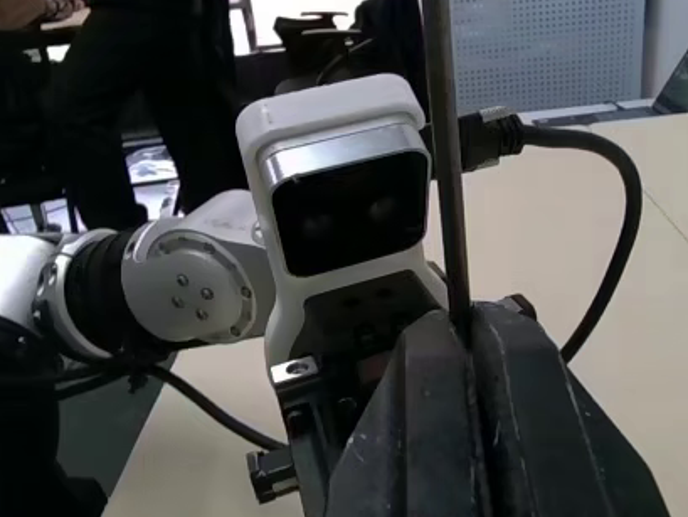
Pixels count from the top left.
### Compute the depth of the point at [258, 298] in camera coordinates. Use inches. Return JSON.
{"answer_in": 10.7}

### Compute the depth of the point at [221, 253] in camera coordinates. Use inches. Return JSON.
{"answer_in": 10.5}

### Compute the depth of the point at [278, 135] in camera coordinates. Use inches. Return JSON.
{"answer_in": 6.4}

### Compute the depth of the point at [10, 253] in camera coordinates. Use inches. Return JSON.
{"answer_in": 12.6}

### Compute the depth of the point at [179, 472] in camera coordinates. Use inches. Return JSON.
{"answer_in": 13.9}

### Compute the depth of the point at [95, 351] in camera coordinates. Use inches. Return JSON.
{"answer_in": 12.2}

